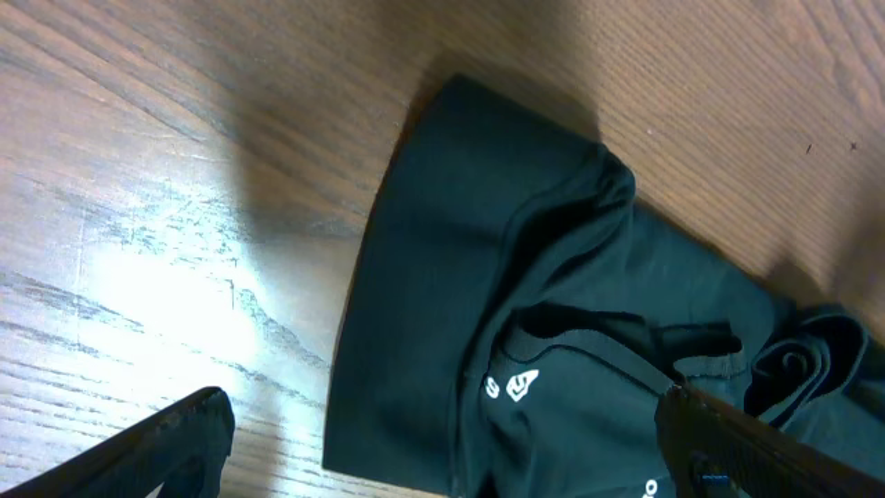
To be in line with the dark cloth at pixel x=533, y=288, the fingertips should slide 1.7 in right.
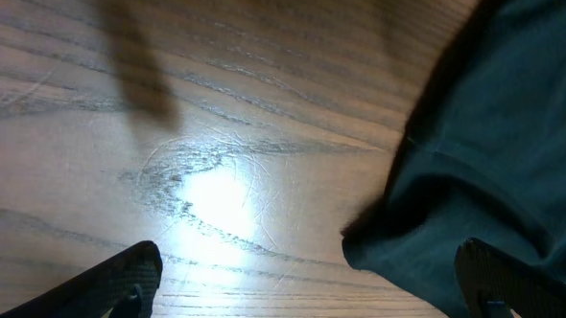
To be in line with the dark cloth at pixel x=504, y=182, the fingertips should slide 4.7 in right.
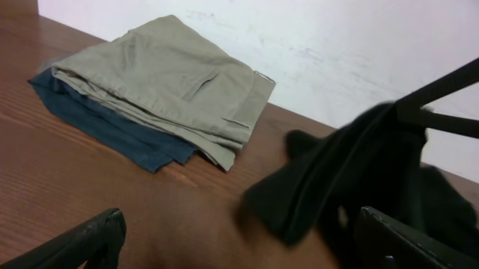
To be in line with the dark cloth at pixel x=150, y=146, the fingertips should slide 4.7 in left.
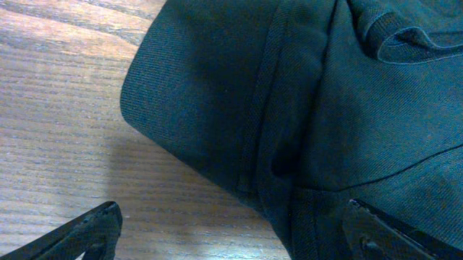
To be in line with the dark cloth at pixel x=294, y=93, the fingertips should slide 1.2 in right.
